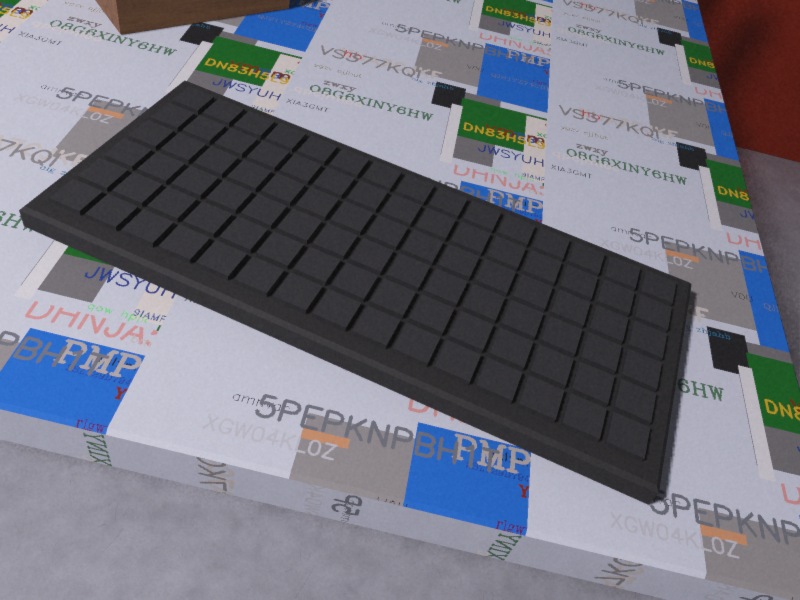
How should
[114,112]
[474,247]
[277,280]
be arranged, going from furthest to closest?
[114,112]
[474,247]
[277,280]

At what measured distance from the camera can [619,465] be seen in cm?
28.3

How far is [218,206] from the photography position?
0.339 m

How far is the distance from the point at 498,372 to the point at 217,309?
0.126 m

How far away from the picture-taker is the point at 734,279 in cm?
39.2

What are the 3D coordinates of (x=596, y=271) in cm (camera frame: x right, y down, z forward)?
(9.8, -1.4, 35.2)

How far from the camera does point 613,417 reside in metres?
0.294

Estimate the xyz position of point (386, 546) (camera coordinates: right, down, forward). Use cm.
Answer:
(-2.3, 41.3, 118.4)

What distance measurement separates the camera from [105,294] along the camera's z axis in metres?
0.311

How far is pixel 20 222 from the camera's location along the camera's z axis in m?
0.330

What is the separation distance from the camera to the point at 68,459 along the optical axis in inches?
46.73

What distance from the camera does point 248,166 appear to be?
35.8 centimetres

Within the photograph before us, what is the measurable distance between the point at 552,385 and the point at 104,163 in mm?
235

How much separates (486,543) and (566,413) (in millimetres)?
62

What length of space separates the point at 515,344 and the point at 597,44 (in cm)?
33.8

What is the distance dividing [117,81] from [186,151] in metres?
0.096

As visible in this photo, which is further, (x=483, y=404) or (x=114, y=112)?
(x=114, y=112)

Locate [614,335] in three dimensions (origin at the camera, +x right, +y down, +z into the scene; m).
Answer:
(0.099, 0.016, 0.325)

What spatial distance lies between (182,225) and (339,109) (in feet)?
0.486

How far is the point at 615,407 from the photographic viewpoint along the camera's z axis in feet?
0.980

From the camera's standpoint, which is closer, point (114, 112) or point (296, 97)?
point (114, 112)

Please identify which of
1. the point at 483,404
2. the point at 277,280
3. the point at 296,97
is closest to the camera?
the point at 483,404
